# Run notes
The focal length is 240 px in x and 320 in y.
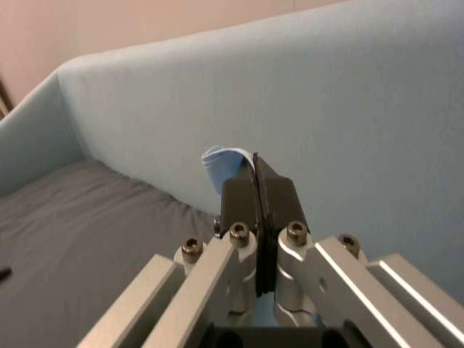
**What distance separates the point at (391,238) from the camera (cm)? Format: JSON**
{"estimate_cm": 42.0}

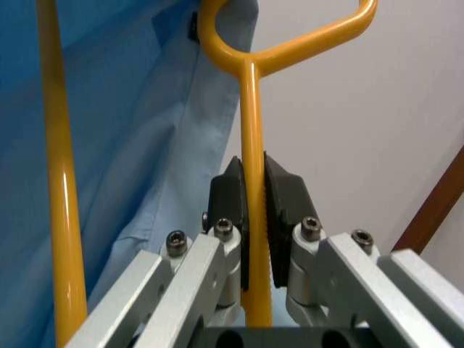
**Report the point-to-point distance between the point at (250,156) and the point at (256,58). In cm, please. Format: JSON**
{"estimate_cm": 4.9}

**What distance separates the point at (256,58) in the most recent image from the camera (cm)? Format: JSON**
{"estimate_cm": 14.1}

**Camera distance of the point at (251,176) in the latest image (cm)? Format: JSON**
{"estimate_cm": 11.9}

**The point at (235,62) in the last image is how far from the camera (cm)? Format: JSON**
{"estimate_cm": 14.2}

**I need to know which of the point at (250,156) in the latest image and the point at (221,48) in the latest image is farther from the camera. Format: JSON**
{"estimate": "point at (221,48) in the latest image"}

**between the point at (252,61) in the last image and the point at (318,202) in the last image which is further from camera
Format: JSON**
{"estimate": "point at (318,202) in the last image"}

